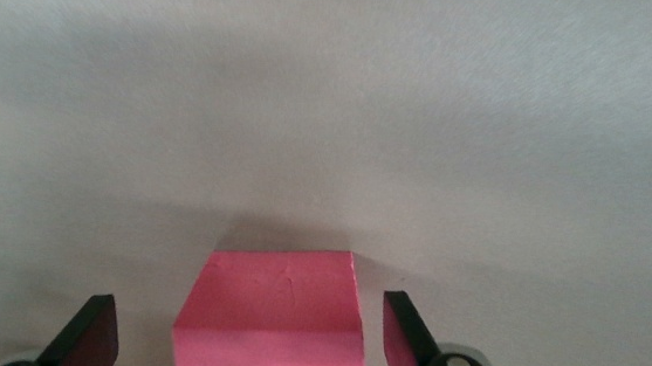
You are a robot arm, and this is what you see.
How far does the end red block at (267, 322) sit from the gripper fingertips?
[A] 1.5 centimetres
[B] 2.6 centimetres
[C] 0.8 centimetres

B

